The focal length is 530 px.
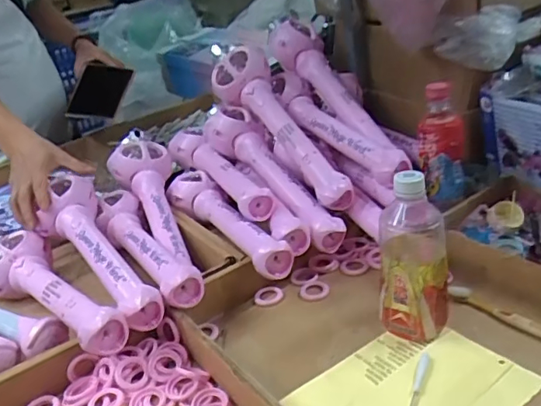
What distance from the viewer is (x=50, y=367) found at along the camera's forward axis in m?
0.573

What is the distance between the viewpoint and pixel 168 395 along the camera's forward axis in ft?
1.814

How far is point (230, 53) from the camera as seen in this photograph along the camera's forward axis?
865 mm

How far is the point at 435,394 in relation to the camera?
0.515 m

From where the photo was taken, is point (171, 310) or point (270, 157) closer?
point (171, 310)

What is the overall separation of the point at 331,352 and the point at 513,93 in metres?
0.457

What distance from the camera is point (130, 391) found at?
0.563 meters

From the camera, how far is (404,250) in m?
0.604

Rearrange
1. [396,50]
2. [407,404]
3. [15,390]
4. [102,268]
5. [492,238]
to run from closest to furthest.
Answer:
[407,404]
[15,390]
[102,268]
[492,238]
[396,50]

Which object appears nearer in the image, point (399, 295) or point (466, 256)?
point (399, 295)

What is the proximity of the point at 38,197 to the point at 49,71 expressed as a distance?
559mm

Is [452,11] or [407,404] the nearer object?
[407,404]

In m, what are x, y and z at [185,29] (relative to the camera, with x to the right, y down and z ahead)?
(-0.287, -0.590, 1.797)

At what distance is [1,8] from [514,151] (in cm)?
100.9

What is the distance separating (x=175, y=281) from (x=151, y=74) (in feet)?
4.125

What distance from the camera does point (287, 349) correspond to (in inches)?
23.68

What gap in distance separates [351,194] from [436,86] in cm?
18.4

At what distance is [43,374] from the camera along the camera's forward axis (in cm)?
57.2

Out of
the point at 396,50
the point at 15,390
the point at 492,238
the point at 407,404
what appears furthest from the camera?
the point at 396,50

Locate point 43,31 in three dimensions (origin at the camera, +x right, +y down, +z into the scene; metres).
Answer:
(-0.540, -0.407, 1.258)

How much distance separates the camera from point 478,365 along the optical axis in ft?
1.775

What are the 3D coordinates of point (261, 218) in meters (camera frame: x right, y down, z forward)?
(-0.012, 0.021, 0.715)

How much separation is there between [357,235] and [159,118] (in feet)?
2.368
